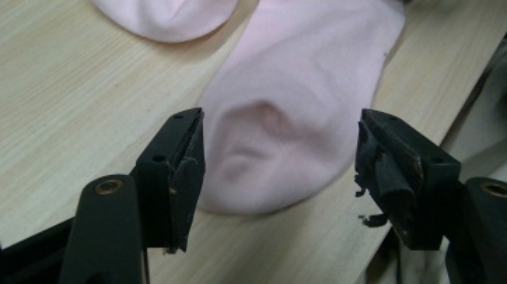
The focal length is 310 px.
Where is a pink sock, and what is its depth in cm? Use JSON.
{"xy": [289, 93], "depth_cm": 13.7}
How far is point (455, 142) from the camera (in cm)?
20.0
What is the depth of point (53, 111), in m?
0.136
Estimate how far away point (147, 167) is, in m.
0.068
